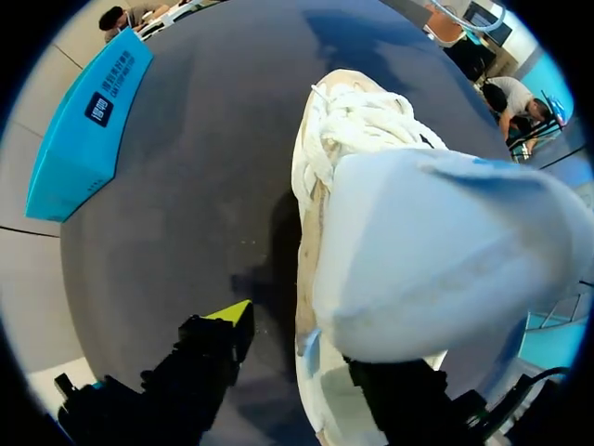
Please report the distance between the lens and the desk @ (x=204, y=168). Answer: 183 mm.
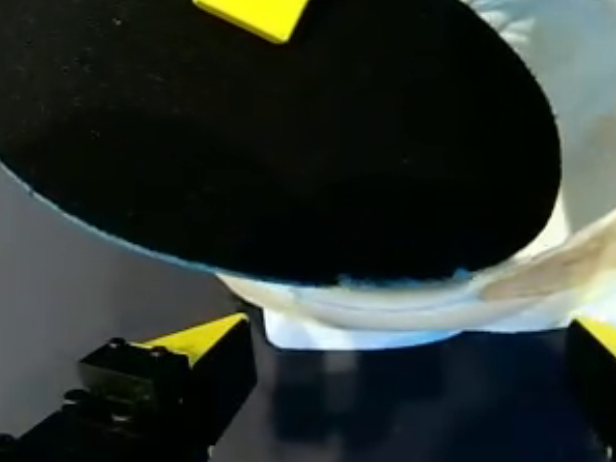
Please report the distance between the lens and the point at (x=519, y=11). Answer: 97 mm.
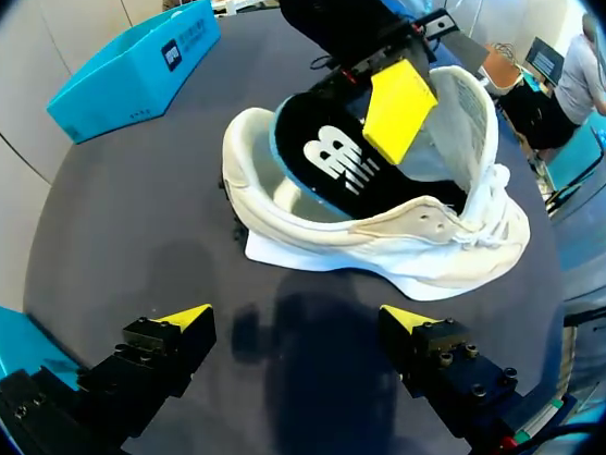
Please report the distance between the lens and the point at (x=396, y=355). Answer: 92 mm.
